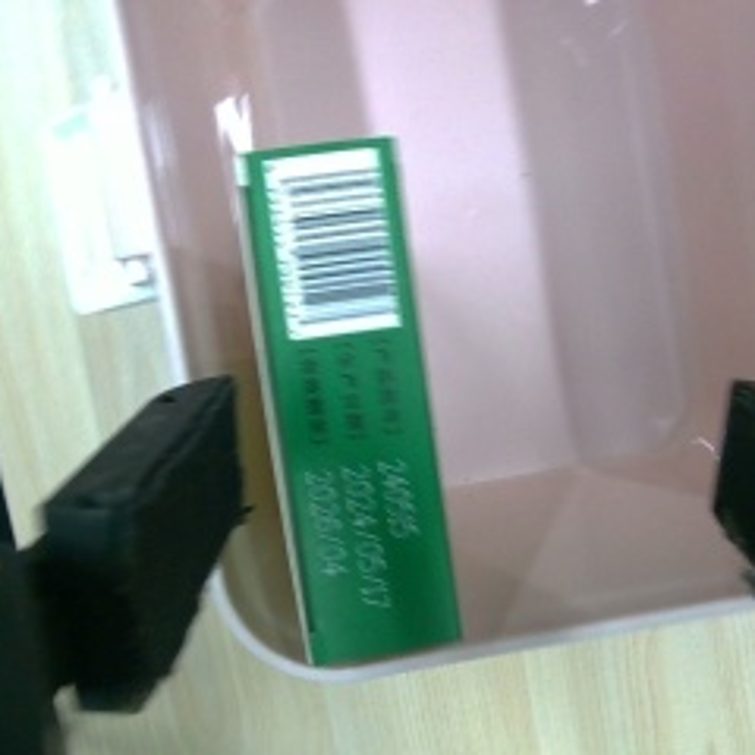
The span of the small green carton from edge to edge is 2.8 centimetres.
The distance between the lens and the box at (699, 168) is 24.8 centimetres.
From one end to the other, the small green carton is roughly 9.5 centimetres.
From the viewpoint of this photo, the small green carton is 12.4 centimetres away.
